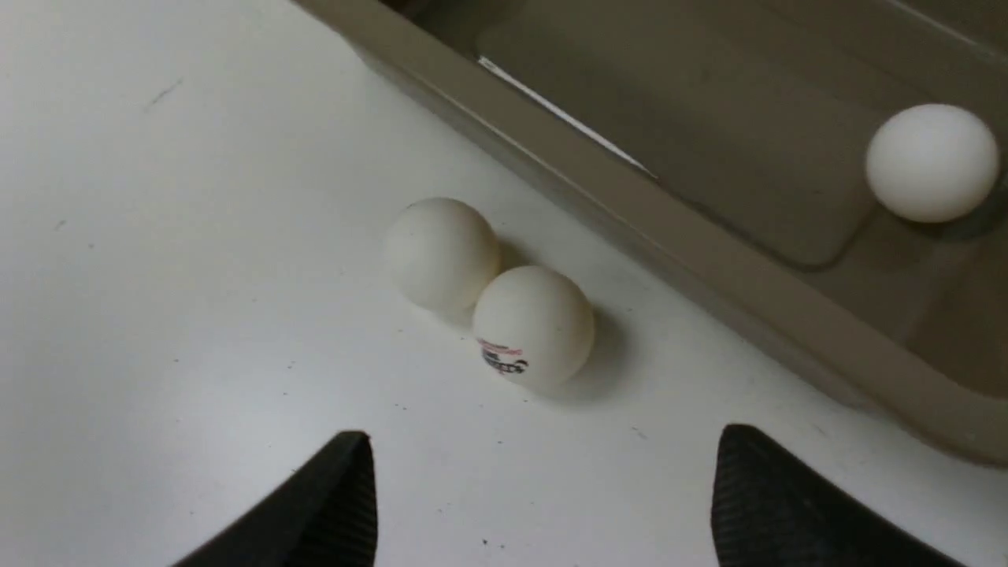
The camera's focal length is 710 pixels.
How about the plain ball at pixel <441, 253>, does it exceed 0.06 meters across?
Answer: No
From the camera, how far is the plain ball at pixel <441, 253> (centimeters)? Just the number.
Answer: 23.7
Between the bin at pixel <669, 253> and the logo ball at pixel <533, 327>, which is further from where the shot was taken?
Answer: logo ball
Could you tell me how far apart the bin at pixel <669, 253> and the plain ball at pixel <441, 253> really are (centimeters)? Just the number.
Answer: 9.0
